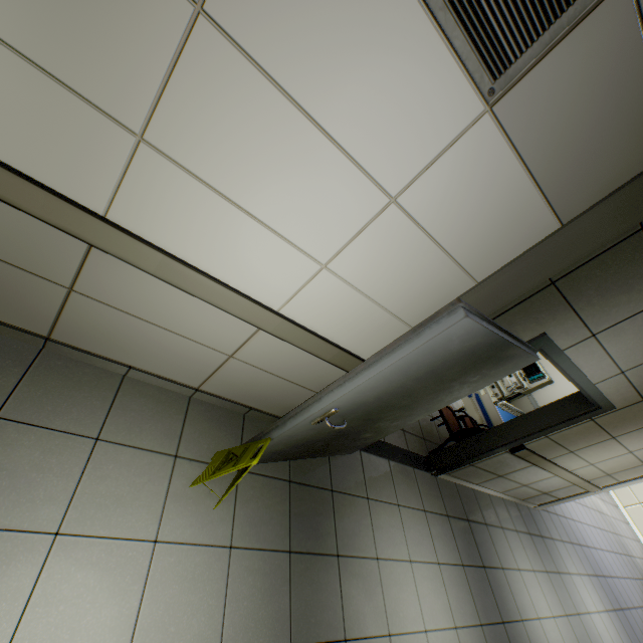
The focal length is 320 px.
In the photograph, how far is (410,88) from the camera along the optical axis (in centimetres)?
124

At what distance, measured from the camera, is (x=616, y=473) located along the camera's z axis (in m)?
4.99

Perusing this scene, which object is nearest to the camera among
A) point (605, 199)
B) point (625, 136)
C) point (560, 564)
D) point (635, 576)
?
point (625, 136)

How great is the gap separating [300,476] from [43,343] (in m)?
2.18

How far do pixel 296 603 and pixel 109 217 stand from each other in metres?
2.69

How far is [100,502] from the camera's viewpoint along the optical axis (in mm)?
1831

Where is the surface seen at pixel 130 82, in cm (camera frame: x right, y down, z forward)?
(-69, -86, 117)

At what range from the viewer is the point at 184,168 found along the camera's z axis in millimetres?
1384

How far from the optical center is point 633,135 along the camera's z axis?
1.42 meters

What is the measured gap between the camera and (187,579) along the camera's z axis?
190 centimetres

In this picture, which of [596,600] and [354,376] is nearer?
[354,376]

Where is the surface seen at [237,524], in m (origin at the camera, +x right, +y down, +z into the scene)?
(-0.59, 1.43, 2.27)

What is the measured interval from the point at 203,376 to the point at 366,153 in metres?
1.90

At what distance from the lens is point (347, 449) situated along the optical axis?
318 centimetres

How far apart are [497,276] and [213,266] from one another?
5.41ft

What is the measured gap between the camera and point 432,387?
87.6 inches

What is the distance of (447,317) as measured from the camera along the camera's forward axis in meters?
1.50

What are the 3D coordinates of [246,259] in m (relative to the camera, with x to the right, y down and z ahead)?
(-0.40, -0.33, 1.73)

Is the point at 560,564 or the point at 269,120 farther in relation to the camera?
the point at 560,564

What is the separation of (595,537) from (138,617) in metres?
10.1

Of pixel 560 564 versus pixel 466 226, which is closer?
pixel 466 226

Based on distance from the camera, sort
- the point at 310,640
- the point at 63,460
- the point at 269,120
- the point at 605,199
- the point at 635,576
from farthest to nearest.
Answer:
the point at 635,576
the point at 310,640
the point at 63,460
the point at 605,199
the point at 269,120

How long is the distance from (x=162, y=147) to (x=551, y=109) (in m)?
1.61
